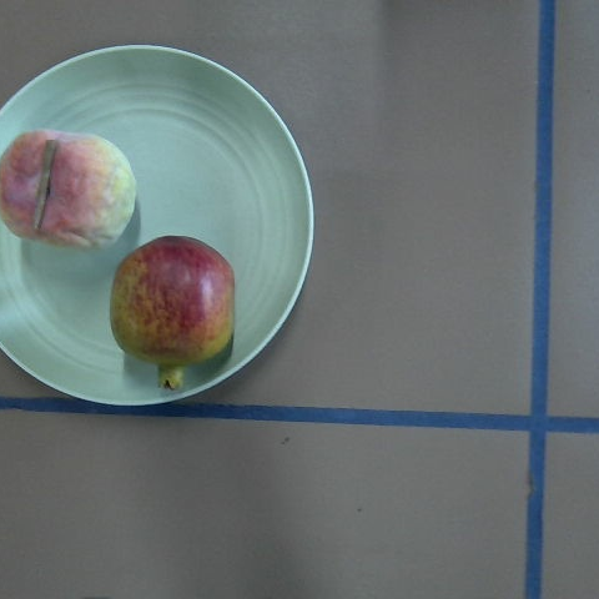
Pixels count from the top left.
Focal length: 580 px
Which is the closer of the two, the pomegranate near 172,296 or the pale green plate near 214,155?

The pomegranate

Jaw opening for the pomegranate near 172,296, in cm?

7.6 cm

